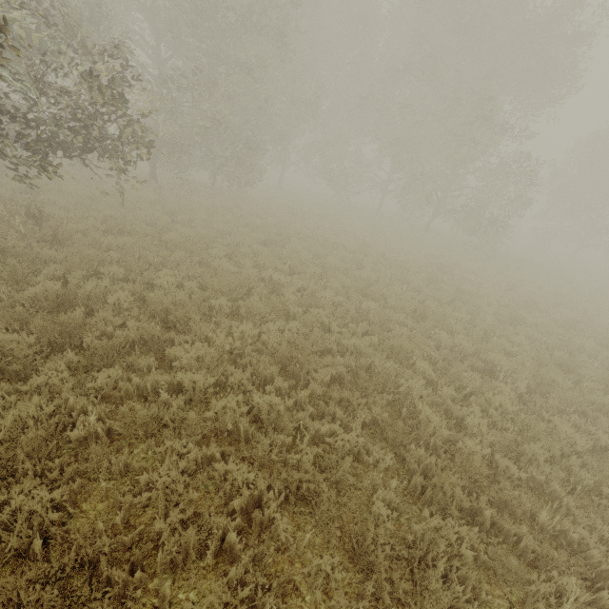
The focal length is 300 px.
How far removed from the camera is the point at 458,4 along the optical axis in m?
16.6

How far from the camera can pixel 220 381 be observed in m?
5.19

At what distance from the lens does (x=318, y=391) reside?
213 inches

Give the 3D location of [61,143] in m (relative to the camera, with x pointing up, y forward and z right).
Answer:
(4.70, 8.88, -7.09)

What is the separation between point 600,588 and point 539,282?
16.1 meters

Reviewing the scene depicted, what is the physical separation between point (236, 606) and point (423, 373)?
17.2 feet

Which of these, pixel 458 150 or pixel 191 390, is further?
pixel 458 150

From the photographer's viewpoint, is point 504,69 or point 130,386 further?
point 504,69

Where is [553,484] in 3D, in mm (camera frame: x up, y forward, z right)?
(-2781, 4695, 3837)

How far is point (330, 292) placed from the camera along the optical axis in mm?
8961

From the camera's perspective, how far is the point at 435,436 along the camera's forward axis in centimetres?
484

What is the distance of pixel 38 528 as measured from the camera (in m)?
2.94

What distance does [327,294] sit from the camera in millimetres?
8852

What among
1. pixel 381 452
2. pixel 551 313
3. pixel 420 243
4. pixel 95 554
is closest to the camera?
pixel 95 554

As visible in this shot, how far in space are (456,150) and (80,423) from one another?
820 inches

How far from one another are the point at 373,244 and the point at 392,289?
23.0ft

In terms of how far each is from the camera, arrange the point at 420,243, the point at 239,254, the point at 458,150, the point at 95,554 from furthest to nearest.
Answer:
1. the point at 420,243
2. the point at 458,150
3. the point at 239,254
4. the point at 95,554

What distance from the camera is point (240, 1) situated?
1727 centimetres

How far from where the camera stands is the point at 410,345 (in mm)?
6797

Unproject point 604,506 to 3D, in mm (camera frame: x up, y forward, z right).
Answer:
(-3201, 4820, 4753)

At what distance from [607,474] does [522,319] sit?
6782 millimetres

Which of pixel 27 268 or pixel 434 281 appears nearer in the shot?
pixel 27 268

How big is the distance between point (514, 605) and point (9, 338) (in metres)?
7.47
